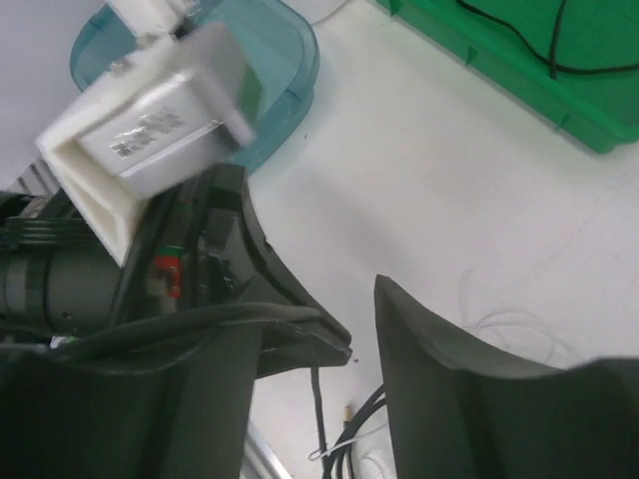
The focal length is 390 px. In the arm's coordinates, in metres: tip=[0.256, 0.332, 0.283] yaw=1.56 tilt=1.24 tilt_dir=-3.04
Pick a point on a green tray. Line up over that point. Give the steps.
Green tray: at (611, 100)
Spot straight below the gripper: (406, 346)
Offset right in the image ≈ 0.221 m
Offset up in the image ≈ 0.230 m
Image right, in the arm's axes = (cos(yaw), sin(yaw)) = (cos(1.56), sin(1.56)) = (0.011, 1.000)
Image up, in the arm's axes = (-sin(yaw), cos(yaw)) = (-1.000, 0.011)
Move = offset right × image right + offset up × image up = 0.221 × (0.011, 1.000) + 0.230 × (-1.000, 0.011) = (-0.228, 0.224) m
Target = tip + move = (0.256, 0.332) + (-0.228, 0.224) = (0.028, 0.556) m
Distance to move = √((-0.228)² + 0.224²) = 0.320 m
Lined up before moving (within 0.02 m)? 0.320 ≥ 0.02, so no
